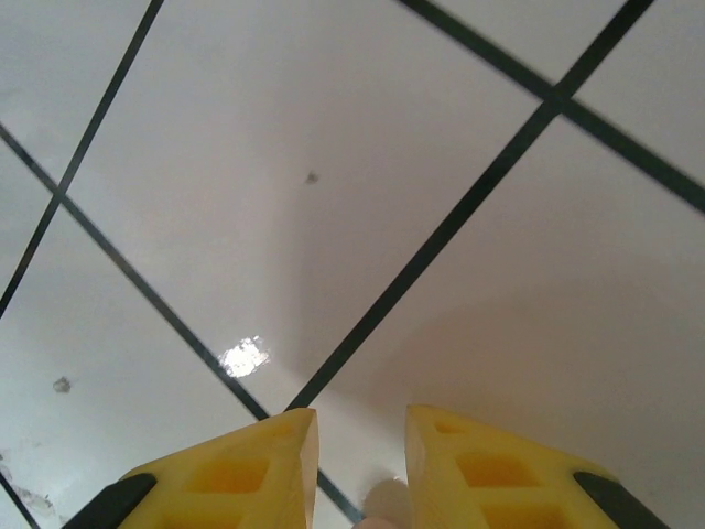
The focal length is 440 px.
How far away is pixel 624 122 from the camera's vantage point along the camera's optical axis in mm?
81

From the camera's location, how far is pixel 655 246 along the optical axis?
8.0 cm

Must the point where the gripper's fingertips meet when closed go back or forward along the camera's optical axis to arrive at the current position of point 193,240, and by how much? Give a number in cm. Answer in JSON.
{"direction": "forward", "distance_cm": 2.5}

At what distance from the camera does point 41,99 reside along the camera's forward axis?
0.14 meters

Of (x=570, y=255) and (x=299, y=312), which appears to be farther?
(x=299, y=312)

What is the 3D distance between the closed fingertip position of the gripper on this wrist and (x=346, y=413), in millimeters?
12

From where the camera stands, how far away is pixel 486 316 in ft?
0.30

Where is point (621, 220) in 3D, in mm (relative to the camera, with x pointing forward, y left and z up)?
(82, -51, 9)

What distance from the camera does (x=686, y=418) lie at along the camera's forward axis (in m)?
0.08

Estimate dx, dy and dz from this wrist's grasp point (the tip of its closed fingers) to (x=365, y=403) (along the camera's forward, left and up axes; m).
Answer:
(0.010, -0.001, 0.003)

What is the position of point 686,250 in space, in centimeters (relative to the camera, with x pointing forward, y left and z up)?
(7.8, -6.1, 0.3)

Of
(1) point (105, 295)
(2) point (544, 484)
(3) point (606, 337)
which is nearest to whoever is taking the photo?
(2) point (544, 484)

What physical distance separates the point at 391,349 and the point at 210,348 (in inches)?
2.00

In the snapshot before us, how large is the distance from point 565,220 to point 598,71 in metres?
0.03

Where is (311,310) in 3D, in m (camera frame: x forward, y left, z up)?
(0.106, 0.010, -0.010)

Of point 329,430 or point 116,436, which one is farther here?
point 116,436

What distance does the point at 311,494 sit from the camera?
3.34 inches

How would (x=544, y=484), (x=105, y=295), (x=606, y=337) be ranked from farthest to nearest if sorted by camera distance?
(x=105, y=295), (x=606, y=337), (x=544, y=484)

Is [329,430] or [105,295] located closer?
[329,430]

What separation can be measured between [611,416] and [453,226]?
4.9 centimetres

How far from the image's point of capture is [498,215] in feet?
0.29

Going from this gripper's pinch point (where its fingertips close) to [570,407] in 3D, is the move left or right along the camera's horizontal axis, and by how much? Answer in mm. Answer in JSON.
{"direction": "right", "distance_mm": 42}

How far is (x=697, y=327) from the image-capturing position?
0.08 m

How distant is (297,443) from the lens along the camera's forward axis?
2.87 inches

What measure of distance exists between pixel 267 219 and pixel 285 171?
1.3cm

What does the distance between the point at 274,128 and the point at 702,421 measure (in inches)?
4.24
